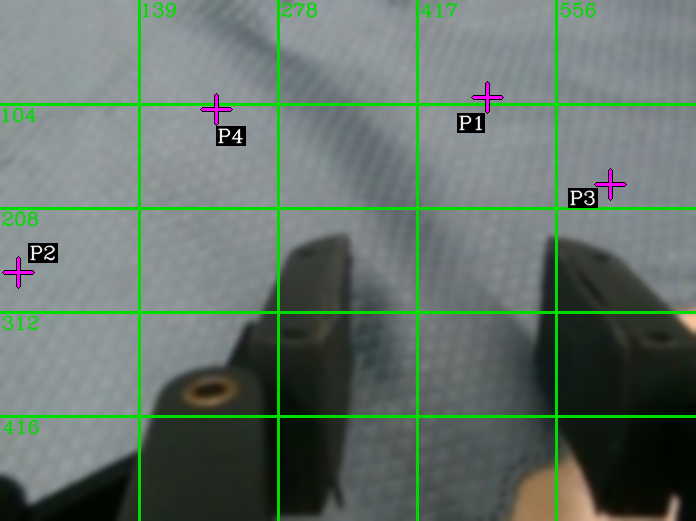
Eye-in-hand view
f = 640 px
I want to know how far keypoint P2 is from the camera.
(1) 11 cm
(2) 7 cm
(1)
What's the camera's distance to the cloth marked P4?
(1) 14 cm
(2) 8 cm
(1)
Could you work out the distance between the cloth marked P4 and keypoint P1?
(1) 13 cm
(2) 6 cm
(2)
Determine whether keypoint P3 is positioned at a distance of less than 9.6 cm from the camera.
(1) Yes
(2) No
(2)
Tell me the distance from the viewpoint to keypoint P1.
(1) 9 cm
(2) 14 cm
(2)
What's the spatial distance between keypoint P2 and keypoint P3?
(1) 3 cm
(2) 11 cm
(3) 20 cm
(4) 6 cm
(2)
